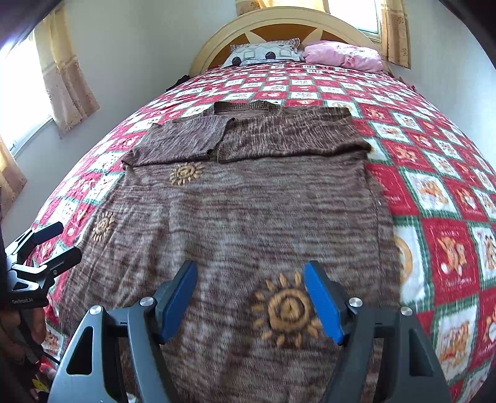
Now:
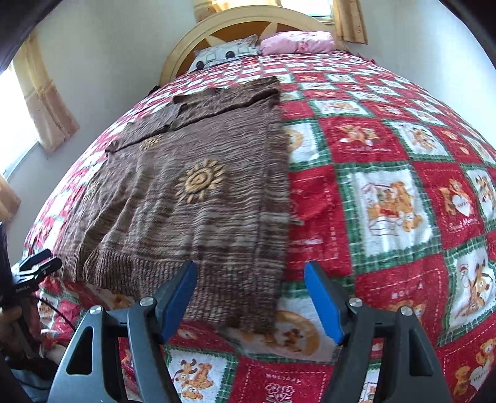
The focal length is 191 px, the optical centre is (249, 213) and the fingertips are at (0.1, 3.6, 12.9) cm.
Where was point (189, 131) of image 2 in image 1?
[249, 178]
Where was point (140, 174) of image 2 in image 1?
[181, 250]
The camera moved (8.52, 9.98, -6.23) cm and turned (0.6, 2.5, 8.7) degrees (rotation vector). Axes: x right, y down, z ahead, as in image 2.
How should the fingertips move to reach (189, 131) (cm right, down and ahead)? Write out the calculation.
In image 1: (249, 178)
Lens distortion: too large to triangulate
Depth ≈ 28.5 cm
Right of the camera ≈ -9.9 cm
Down from the camera ≈ -13.6 cm
From the fingertips = (right, down, depth) - fingertips = (-9.9, -13.6, 28.5) - (0.1, 3.6, 12.9) = (-10.0, -17.2, 15.6) cm
Between the fingers? no
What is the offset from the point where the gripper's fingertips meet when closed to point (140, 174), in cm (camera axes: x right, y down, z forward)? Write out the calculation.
In image 1: (181, 250)
Lens distortion: too large to triangulate
Depth ≈ 22.6 cm
Right of the camera ≈ -14.9 cm
Down from the camera ≈ -5.3 cm
From the fingertips = (right, down, depth) - fingertips = (-14.9, -5.3, 22.6) - (0.1, 3.6, 12.9) = (-15.0, -8.9, 9.7) cm
Between the fingers? no
